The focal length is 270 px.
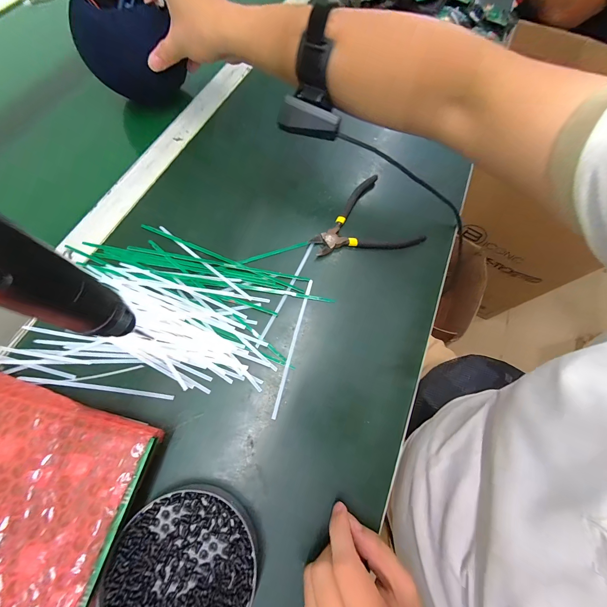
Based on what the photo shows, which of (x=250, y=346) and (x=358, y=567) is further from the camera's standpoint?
(x=250, y=346)

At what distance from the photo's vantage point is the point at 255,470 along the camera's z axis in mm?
253

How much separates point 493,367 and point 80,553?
0.548 m

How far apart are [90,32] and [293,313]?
431mm

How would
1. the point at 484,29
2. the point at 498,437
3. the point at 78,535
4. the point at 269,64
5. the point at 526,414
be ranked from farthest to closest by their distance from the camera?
the point at 484,29, the point at 269,64, the point at 498,437, the point at 526,414, the point at 78,535

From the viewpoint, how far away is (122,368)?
10.79 inches

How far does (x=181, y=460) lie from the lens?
9.80 inches

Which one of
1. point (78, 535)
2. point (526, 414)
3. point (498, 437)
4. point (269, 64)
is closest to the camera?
point (78, 535)

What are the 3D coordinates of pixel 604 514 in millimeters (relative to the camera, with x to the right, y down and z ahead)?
(177, 125, 161)

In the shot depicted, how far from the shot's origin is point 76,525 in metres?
0.193

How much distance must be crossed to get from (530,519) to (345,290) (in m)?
0.245

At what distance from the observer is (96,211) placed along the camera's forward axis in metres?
0.341

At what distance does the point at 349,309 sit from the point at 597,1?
1.004 m

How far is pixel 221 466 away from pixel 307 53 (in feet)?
1.338

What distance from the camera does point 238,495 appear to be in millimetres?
244

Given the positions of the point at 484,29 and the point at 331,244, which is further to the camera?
the point at 484,29

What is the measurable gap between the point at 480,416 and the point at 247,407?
257 mm

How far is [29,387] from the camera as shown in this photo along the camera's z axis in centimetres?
23.8

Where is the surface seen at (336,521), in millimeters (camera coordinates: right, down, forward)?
(27, 176, 220)

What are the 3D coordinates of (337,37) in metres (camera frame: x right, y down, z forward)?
(0.032, -0.251, 0.258)

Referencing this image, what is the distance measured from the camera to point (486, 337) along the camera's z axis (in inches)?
51.10

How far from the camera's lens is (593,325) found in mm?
1132
